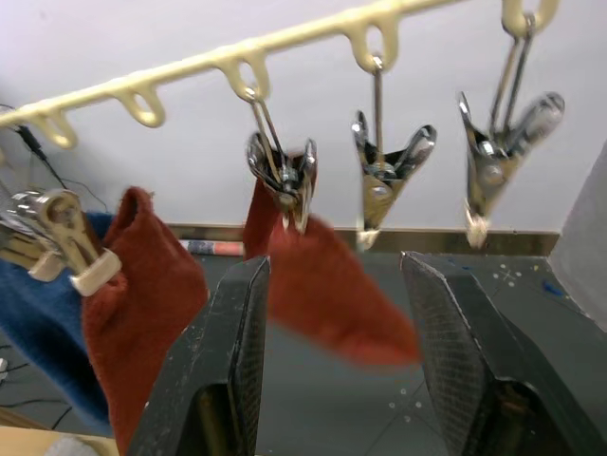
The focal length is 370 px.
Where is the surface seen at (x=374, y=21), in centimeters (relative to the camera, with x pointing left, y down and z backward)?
(-2.6, -7.7, -13.8)

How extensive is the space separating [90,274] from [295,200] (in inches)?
3.76

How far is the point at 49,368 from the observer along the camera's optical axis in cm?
19.6

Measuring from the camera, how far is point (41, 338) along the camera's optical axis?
0.193 m

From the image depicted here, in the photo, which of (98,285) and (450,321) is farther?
(98,285)

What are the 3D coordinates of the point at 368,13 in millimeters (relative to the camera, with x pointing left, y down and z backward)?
(-24, -79, -136)

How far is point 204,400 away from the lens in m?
0.060

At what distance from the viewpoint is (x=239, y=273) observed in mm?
84

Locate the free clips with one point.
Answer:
[389, 176]

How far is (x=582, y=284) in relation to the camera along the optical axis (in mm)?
917

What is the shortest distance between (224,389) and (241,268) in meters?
0.031

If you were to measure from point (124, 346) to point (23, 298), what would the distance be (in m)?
0.057

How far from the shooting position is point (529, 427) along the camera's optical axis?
5.9cm

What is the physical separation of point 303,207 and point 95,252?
9.5cm

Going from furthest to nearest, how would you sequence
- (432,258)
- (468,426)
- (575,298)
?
1. (575,298)
2. (432,258)
3. (468,426)

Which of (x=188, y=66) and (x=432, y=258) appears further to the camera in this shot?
(x=188, y=66)

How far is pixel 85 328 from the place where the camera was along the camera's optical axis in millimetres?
167

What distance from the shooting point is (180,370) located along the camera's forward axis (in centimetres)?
6.3
